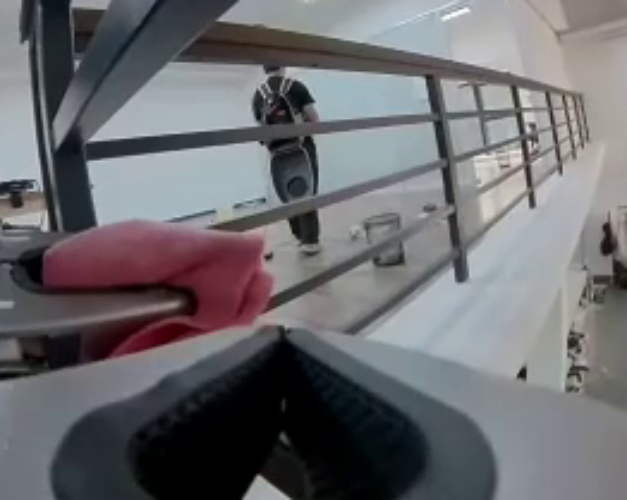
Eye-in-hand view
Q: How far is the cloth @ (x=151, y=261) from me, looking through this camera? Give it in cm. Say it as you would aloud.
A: Seventeen centimetres
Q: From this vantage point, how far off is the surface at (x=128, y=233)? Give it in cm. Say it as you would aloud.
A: Seventeen centimetres
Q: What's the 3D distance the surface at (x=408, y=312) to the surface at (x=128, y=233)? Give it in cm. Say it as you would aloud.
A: One hundred twenty-four centimetres
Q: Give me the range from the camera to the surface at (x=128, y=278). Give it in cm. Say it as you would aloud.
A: Seventeen centimetres
